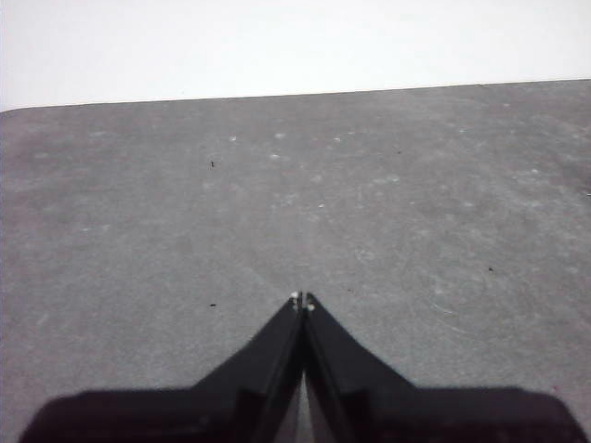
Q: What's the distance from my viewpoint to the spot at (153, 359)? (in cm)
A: 26.5 centimeters.
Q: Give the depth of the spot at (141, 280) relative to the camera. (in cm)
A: 32.9 centimeters.
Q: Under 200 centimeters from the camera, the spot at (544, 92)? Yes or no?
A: Yes.
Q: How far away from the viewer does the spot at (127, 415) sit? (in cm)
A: 5.3 centimeters.
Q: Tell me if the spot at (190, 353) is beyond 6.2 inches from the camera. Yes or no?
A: Yes.
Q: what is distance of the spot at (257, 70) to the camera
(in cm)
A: 73.0 centimeters.
